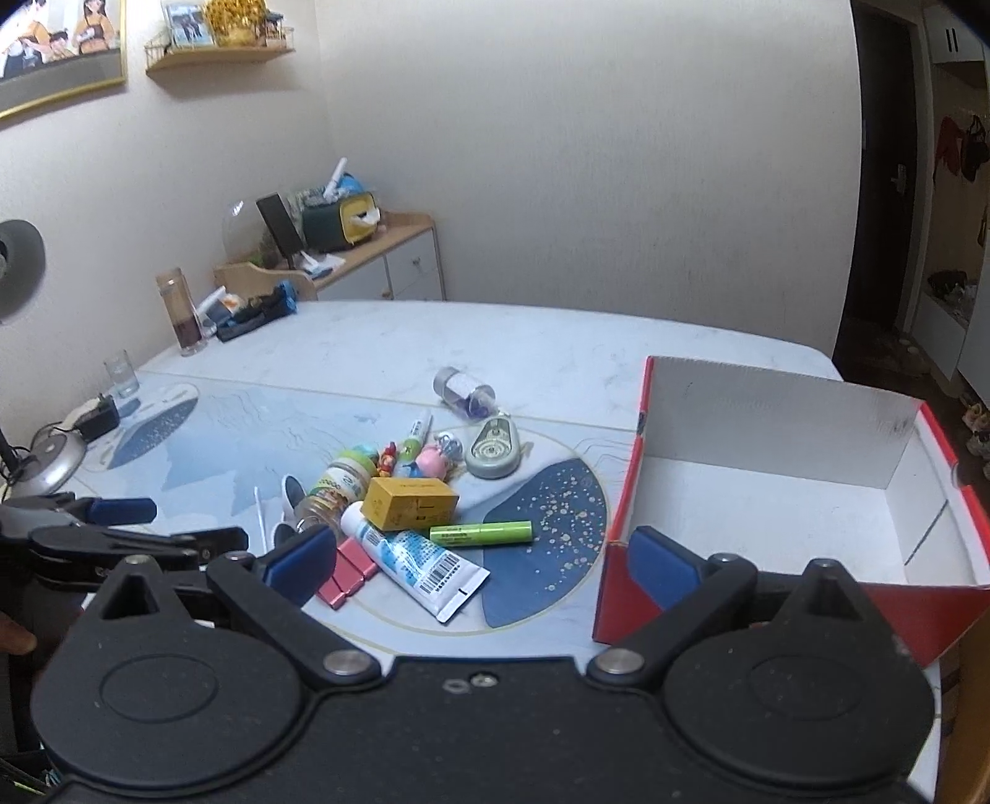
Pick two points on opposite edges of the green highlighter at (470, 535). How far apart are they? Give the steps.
True size ≈ 8.2 cm
Opposite edges: (429, 539), (534, 531)
Size in pixels = √((534 − 429)² + (539 − 531)²) = 105 px
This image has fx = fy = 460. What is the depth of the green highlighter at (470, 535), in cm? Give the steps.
Depth = focal length × true size ÷ size in pixels = 460 × 8.2 ÷ 105 = 35.9 cm
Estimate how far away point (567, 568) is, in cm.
33.4
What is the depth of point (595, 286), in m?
1.304
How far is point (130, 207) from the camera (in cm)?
71.2
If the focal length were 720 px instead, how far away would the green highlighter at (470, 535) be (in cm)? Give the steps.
Depth = focal length × true size ÷ size in pixels = 720 × 8.2 ÷ 105 = 56.2 cm
